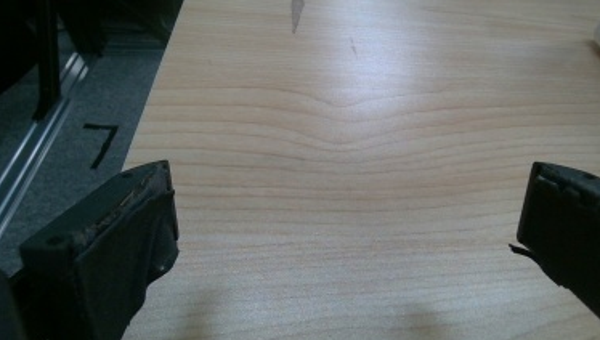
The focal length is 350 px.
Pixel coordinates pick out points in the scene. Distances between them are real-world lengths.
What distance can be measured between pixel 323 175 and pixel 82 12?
1373 millimetres

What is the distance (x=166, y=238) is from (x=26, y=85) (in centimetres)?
137.2

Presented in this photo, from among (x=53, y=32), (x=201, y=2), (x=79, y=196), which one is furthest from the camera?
(x=53, y=32)

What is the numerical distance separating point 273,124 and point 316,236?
2.39 inches

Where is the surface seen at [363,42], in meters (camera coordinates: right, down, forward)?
(0.039, -0.079, 0.213)

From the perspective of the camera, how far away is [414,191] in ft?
0.473

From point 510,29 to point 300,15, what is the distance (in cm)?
14.9

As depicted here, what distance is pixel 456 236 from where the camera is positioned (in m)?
0.132

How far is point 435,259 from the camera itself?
126 millimetres

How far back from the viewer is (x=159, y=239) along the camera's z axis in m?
0.082

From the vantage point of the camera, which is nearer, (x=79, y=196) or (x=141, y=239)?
(x=141, y=239)

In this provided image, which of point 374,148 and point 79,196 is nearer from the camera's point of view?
point 374,148

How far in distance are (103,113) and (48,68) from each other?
20.3 cm

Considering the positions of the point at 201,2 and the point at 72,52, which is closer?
the point at 201,2

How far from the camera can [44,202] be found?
2.869 ft

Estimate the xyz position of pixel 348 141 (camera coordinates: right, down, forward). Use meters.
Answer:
(0.023, -0.013, 0.159)

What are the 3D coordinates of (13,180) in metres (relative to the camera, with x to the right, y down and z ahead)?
(-0.730, 0.027, 0.908)

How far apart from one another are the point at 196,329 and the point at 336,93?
0.125m

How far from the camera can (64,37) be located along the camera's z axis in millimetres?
1237

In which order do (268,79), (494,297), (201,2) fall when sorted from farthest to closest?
1. (201,2)
2. (268,79)
3. (494,297)

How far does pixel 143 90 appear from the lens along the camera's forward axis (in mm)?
1155

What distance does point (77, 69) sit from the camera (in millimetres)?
1195

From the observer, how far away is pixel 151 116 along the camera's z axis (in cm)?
16.1
